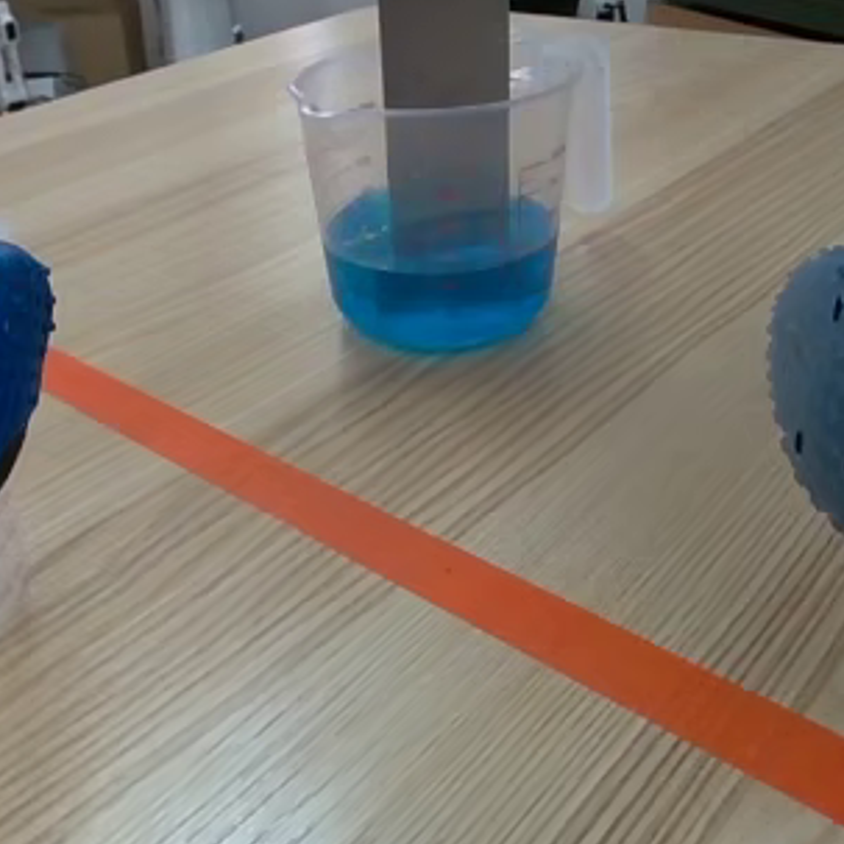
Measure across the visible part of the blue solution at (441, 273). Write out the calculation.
Actual size ≈ 7.2 cm
Endpoints: (330, 267), (550, 280)
Size in the image = √((550 − 330)² + (280 − 267)²) = 220 px
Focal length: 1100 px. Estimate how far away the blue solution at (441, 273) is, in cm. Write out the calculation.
Depth = focal length × actual size / size in the image = 1100 × 7.2 / 220 = 36.0 cm
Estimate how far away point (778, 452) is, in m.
0.298
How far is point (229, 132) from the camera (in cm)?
61.5
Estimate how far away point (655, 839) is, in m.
0.194
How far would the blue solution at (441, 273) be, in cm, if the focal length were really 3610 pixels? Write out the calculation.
Depth = focal length × actual size / size in the image = 3610 × 7.2 / 220 = 118.1 cm
